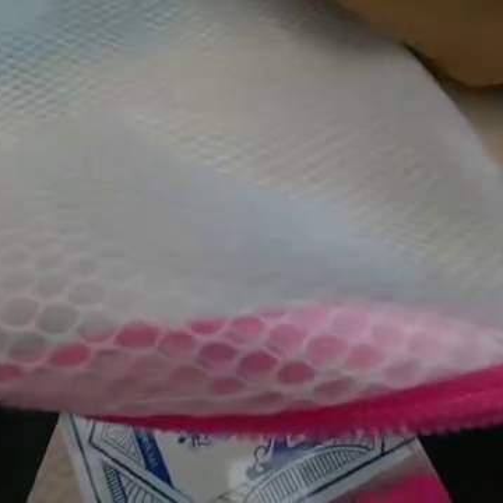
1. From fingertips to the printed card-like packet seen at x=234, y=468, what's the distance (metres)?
approx 0.039 metres
